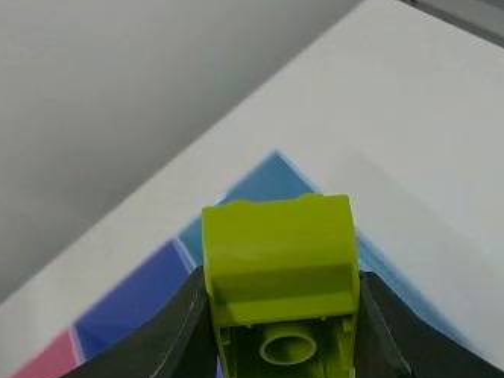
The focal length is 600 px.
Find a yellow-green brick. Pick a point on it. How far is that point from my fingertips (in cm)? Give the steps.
Where the fingertips would meet: at (286, 287), depth ≈ 14.9 cm
Yellow-green brick: at (281, 260), depth ≈ 12.3 cm
Forward = object depth - fingertip depth = 12.3 - 14.9 = -2.6 cm
Right of the fingertips ≈ -0.1 cm
Down from the fingertips ≈ -0.9 cm
Straight-line distance = √(forward² + right² + down²) = √((-2.6)² + (-0.1)² + (-0.9)²) = 2.8 cm
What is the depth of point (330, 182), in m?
0.40
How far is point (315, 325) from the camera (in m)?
0.14
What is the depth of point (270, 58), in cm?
60.4
